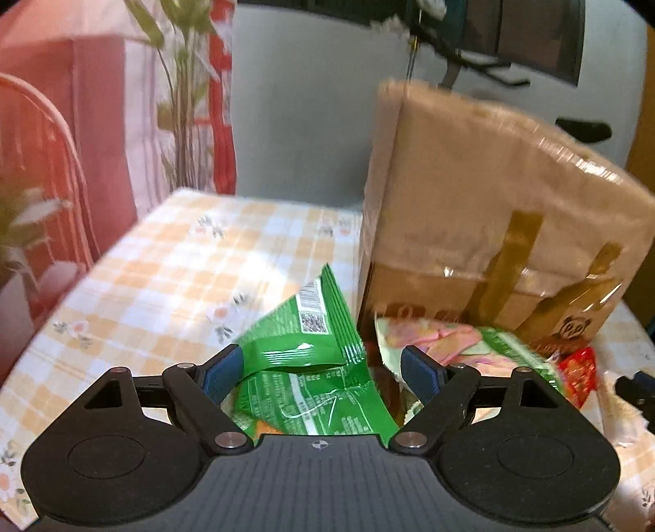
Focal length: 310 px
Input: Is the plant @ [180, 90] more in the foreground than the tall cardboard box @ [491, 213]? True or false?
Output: false
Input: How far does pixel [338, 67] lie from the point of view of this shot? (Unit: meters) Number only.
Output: 1.122
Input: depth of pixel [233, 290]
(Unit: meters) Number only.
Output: 0.328
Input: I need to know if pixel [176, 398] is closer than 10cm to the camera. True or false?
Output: true
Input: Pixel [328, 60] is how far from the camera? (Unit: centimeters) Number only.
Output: 107.1
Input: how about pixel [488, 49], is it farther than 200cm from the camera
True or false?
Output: false
